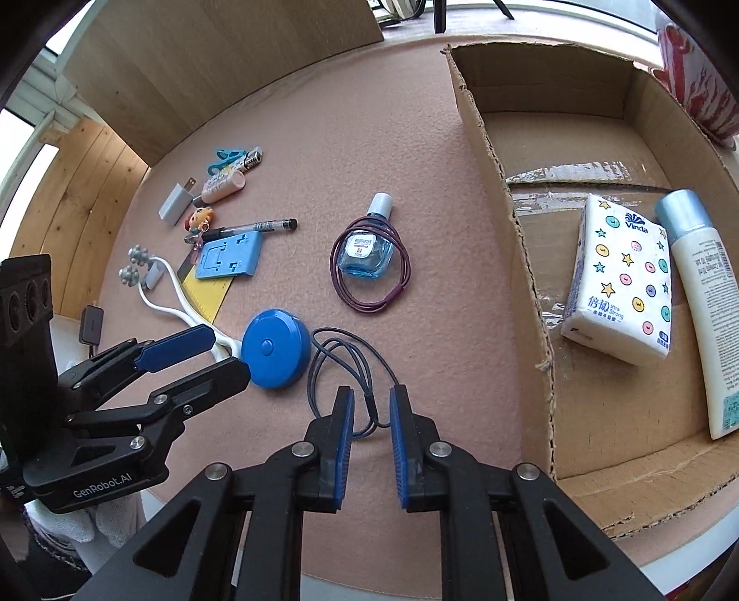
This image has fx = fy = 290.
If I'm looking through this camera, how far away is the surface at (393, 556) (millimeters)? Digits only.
123
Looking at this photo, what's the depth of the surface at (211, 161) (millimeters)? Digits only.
291
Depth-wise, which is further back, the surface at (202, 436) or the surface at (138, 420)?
surface at (202, 436)
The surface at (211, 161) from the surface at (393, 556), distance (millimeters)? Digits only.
445
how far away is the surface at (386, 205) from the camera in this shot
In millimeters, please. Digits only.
164
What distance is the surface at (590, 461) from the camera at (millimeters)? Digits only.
97
